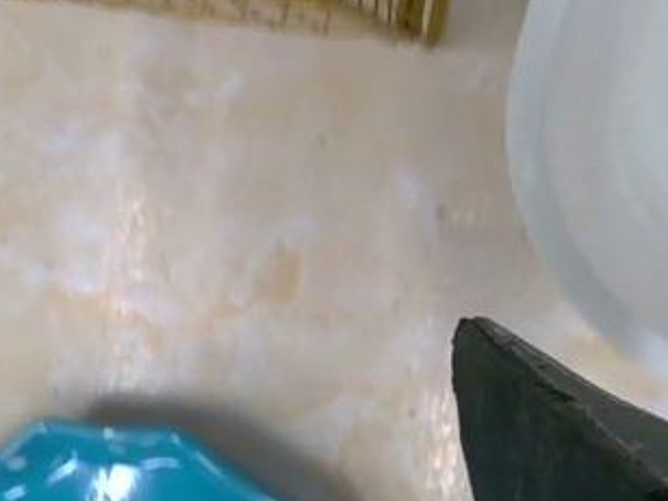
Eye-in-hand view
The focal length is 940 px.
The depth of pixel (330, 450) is 0.313 m.
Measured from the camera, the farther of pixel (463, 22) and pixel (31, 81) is pixel (31, 81).
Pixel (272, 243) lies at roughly 0.314 m from the camera.
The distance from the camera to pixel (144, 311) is 0.331 m.
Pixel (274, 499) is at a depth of 0.299 m.
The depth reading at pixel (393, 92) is 0.298 m.
